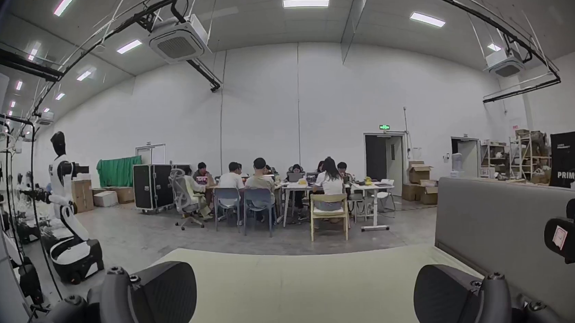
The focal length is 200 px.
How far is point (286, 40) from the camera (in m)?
5.831
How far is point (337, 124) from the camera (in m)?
6.056
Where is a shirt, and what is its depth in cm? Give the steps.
Location: (331, 186)
Edge pixels: (316, 180), (343, 187)
Apparent size = √((343 − 316)² + (187 − 180)²) = 28 px
Actual size ≈ 42.7 cm
Depth = focal length × actual size / apparent size = 200 × 42.7 / 28 = 305.0 cm
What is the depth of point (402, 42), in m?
5.592
